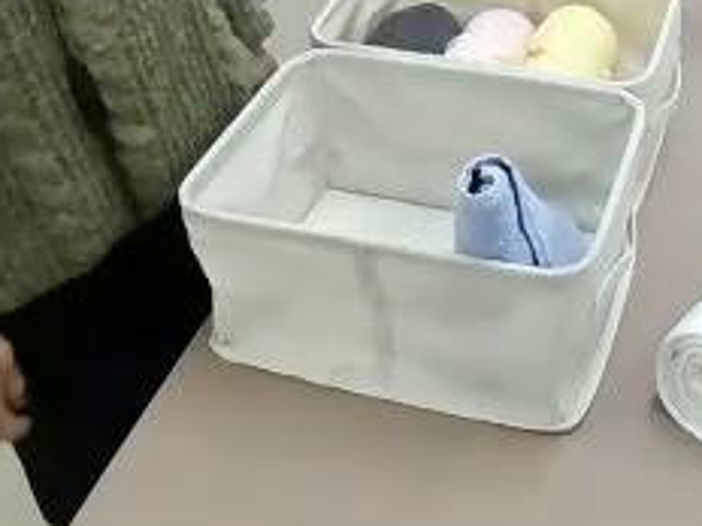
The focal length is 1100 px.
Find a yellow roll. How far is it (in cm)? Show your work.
Location: (576, 43)
Edge pixels: (538, 35), (618, 47)
Size in the image = sqrt((618 - 538)^2 + (47 - 35)^2) = 81 px
Real size: about 7.4 cm
Distance from the camera = focal length * real size / size in the image = 1100 * 7.4 / 81 = 100.5 cm
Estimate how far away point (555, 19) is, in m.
0.984
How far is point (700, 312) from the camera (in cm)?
69.6
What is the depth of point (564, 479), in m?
0.697
